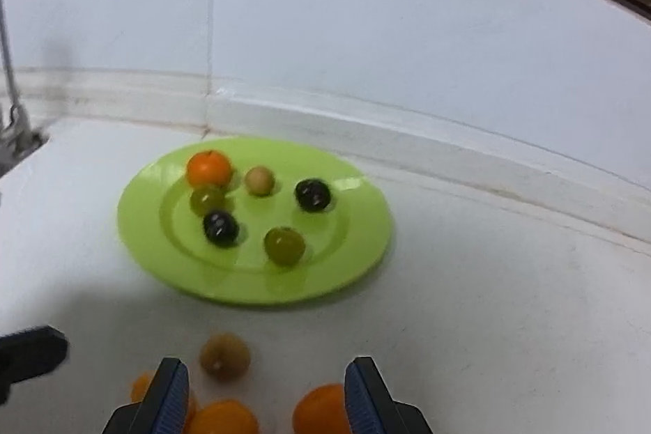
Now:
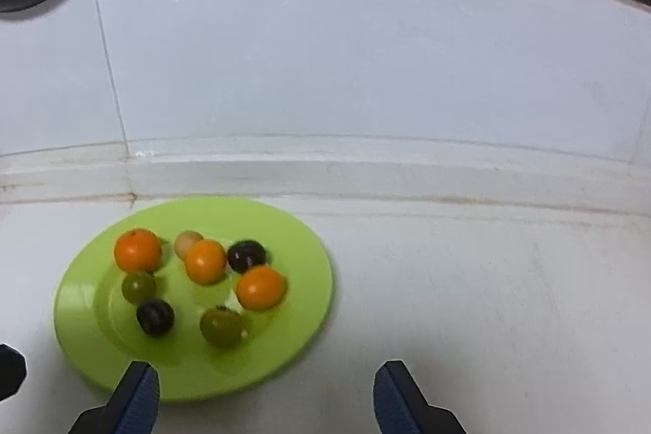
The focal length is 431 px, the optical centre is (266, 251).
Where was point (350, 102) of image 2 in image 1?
[427, 82]
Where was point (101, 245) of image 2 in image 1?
[172, 162]
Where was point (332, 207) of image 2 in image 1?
[393, 175]
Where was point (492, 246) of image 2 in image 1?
[533, 240]
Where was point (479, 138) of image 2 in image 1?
[537, 142]
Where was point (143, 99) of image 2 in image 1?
[237, 40]
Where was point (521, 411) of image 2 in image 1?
[543, 382]
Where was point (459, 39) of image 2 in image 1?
[535, 46]
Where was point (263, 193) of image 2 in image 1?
[330, 149]
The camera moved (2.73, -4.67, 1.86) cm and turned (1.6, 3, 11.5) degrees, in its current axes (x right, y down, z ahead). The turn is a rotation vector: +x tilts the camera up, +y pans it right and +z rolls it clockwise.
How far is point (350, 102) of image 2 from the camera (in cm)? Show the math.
Match in image 1: (427, 82)
Lens distortion: too large to triangulate
Depth ≈ 38.5 cm
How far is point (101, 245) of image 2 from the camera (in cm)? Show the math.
Match in image 1: (172, 162)
Lens distortion: too large to triangulate
Depth ≈ 37.0 cm
